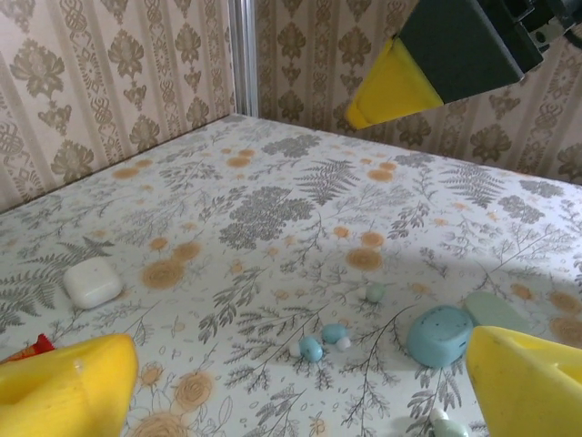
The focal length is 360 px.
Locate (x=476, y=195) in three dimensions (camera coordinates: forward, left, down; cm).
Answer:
(52.6, -27.3, -3.5)

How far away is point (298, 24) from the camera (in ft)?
2.357

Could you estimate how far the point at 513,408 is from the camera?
7.4 cm

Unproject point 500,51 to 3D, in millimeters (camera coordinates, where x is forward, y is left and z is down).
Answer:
(146, -86, -70)

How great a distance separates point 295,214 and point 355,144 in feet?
0.906

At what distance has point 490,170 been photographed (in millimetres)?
595

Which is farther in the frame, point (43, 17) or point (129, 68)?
point (129, 68)

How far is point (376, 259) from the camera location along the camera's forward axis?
0.402m

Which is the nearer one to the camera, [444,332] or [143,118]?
[444,332]

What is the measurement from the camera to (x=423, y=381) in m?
0.278

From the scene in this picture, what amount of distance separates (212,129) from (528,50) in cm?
66.2

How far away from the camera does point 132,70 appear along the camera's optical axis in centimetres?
59.4

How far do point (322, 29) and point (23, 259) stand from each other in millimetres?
634

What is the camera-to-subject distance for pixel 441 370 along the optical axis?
0.286m

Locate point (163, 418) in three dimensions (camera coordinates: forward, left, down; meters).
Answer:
(0.251, 0.094, 0.143)

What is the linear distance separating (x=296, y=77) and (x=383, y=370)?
0.659m

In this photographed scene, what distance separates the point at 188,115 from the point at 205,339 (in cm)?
54.9

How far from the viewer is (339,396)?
26.7 centimetres

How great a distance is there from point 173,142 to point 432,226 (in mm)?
494

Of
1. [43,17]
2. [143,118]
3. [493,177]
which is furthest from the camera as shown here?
[143,118]

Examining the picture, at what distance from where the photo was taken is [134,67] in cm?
59.4

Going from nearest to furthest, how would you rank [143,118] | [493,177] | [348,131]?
1. [493,177]
2. [143,118]
3. [348,131]

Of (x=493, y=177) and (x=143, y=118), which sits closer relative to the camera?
(x=493, y=177)
